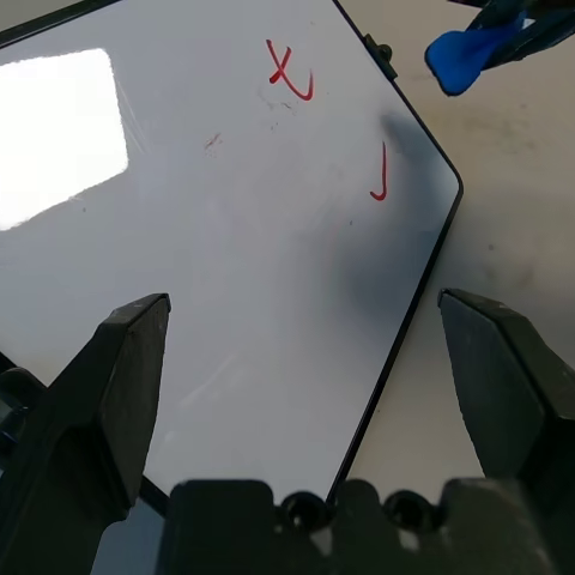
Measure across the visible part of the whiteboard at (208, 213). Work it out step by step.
Physical span ≈ 20.2 cm
Opposite edges: (10, 45), (385, 363)
Span in pixels = √((385 - 10)² + (363 - 45)²) = 492 px
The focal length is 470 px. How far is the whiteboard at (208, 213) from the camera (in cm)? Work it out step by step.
Depth = focal length · physical span / span in pixels = 470 · 20.2 / 492 = 19.3 cm
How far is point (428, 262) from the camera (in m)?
0.28
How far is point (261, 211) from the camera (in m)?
0.21
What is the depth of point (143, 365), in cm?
10.1
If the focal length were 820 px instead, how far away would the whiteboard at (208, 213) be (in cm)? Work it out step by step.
Depth = focal length · physical span / span in pixels = 820 · 20.2 / 492 = 33.7 cm
